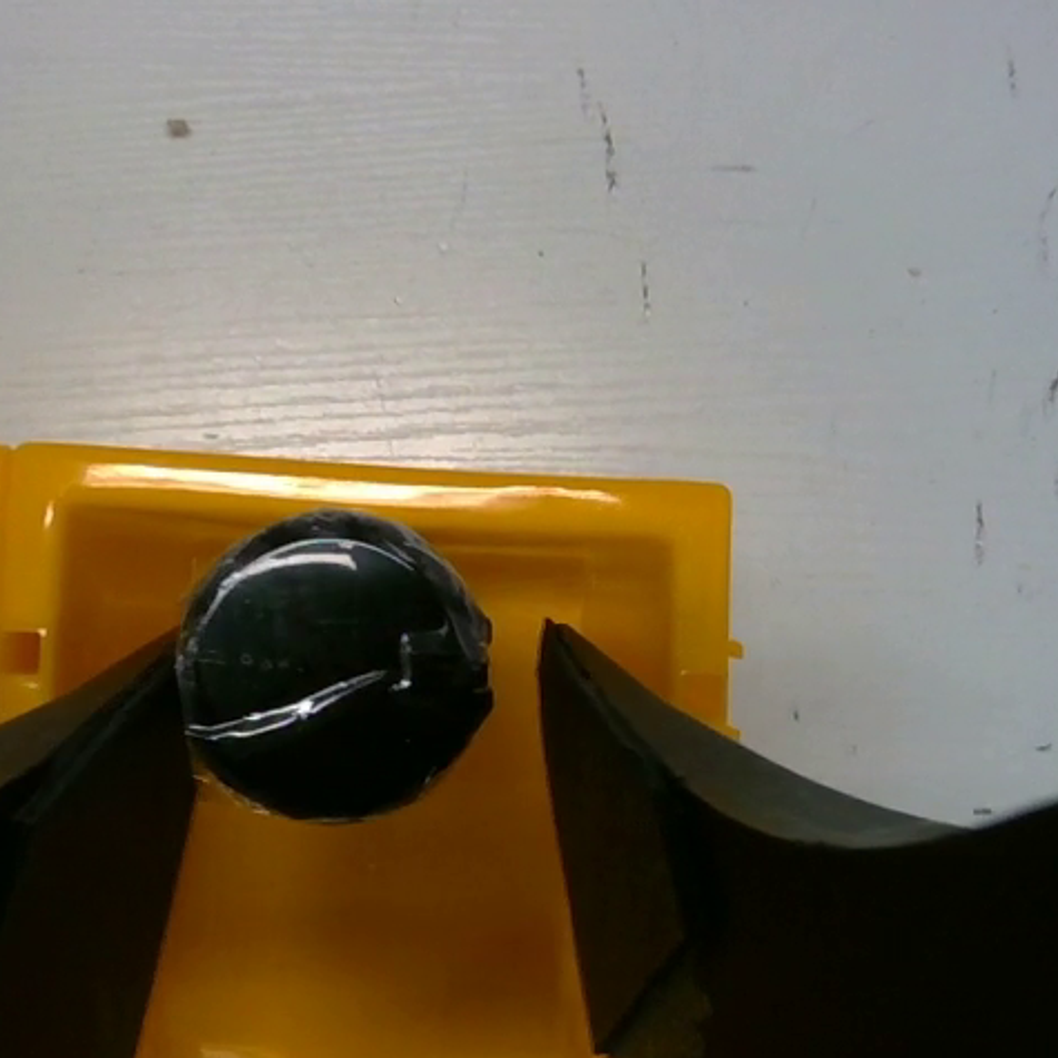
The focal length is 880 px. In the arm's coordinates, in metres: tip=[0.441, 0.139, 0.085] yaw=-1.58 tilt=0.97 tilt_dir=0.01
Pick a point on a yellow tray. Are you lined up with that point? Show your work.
Yellow tray: at (399, 941)
Where the gripper would land, going straight down: (375, 644)
Error right in the image ≈ 0.001 m
Error up in the image ≈ -0.074 m
Image right, in the arm's axes = (cos(yaw), sin(yaw)) = (cos(-1.58), sin(-1.58)) = (-0.009, -1.000)
Image up, in the arm's axes = (-sin(yaw), cos(yaw)) = (1.000, -0.009)
Move = error right × image right + error up × image up = 0.001 × (-0.009, -1.000) + (-0.074) × (1.000, -0.009) = (-0.074, 0.000) m
Goal = tip + move = (0.441, 0.139) + (-0.074, 0.000) = (0.367, 0.139) m
Length of the move = √((-0.074)² + 0.000²) = 0.074 m
Lined up (within 0.02 m)? 0.074 ≥ 0.02, so no
